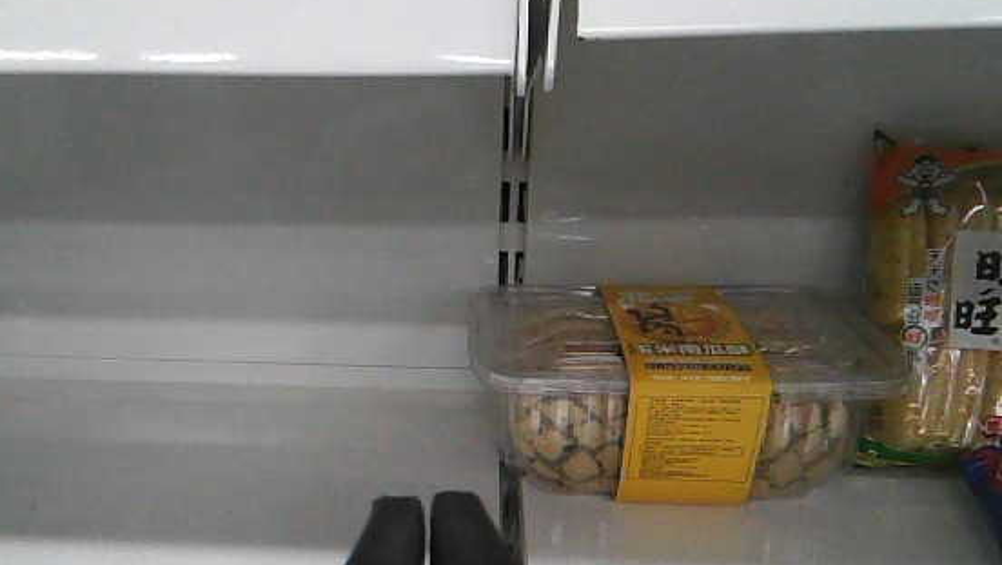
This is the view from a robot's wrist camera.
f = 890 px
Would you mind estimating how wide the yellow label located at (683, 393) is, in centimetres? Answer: About 7.2 cm, judging by the image.
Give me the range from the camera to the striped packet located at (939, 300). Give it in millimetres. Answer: 524 mm, roughly.
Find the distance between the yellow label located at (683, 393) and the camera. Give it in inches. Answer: About 18.4 in.
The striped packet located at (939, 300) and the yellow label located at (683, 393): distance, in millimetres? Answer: I'd say 183 mm.
